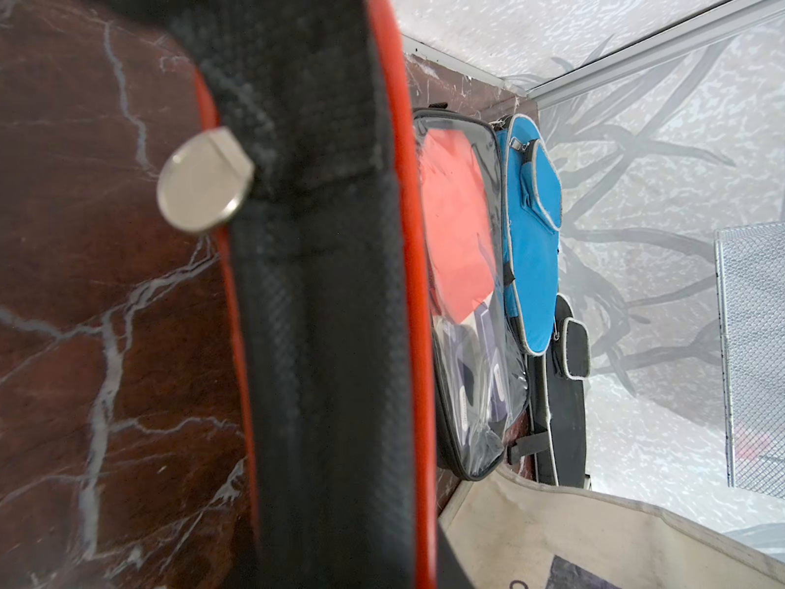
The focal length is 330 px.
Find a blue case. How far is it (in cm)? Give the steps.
Pixel: (534, 229)
Edges: (525, 115), (539, 355)
Size in pixels = √((539 − 525)² + (355 − 115)²) = 240 px
Actual size ≈ 28.0 cm
Distance from the camera = focal length × actual size / size in pixels = 330 × 28.0 / 240 = 38.5 cm
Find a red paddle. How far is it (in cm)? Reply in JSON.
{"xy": [465, 280], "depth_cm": 28.3}
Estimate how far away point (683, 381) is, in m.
0.569
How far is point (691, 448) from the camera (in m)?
0.586
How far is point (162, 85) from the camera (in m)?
0.143
